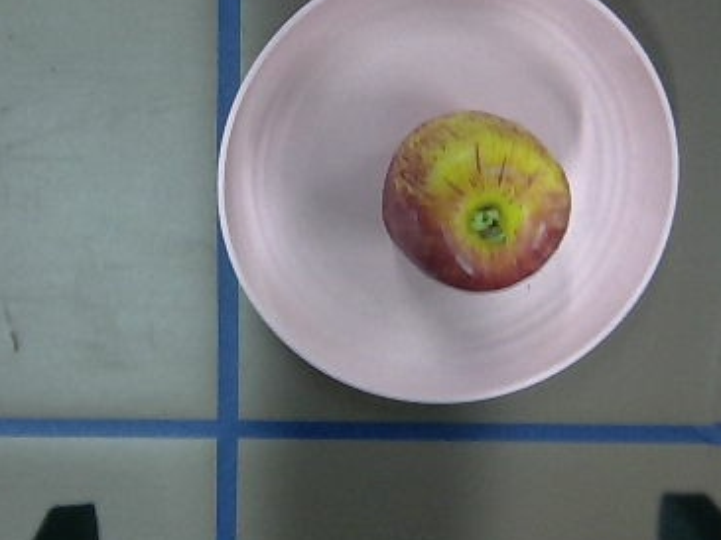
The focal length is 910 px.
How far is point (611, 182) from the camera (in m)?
0.41
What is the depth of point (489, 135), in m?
0.35
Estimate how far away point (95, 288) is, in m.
0.43
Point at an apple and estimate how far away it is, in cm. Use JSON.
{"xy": [477, 194], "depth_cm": 34.2}
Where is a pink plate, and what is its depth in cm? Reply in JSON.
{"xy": [424, 36], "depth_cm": 39.6}
